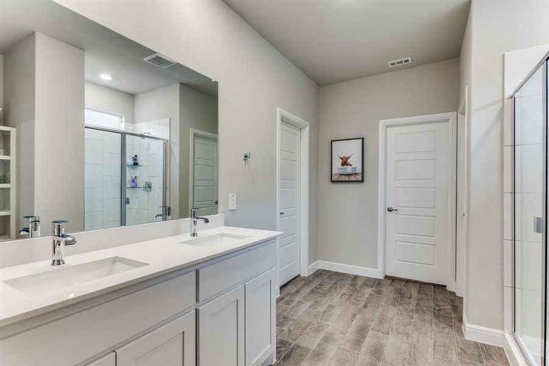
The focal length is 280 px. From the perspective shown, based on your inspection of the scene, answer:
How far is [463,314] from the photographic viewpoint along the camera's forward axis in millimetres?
2355

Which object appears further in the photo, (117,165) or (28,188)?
(117,165)

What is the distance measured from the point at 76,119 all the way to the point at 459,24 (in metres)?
3.18

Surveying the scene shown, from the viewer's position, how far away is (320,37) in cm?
281

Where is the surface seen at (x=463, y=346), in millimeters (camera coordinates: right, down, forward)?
(1463, 1263, 2137)

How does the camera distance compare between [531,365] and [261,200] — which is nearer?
[531,365]

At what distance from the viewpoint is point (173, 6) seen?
1.81m

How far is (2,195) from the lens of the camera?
1.13 meters

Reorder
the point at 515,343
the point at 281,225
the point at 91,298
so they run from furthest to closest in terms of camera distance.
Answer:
1. the point at 281,225
2. the point at 515,343
3. the point at 91,298

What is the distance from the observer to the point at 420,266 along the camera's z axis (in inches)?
137

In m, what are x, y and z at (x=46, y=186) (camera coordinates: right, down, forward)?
(-1.02, 0.02, 1.24)

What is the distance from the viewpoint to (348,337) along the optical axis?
2244 mm

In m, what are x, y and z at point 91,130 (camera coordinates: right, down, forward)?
(-0.93, -0.26, 1.40)

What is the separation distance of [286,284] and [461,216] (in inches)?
84.1

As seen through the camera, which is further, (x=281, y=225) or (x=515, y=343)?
(x=281, y=225)

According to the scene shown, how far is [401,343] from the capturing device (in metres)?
2.17

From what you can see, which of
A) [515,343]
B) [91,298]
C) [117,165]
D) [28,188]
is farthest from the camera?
[515,343]

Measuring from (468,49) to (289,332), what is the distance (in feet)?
9.38

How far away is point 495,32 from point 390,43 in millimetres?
953

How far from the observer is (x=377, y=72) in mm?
3604

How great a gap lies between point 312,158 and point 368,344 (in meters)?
2.35

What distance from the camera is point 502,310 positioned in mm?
2104

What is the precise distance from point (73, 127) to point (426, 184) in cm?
355
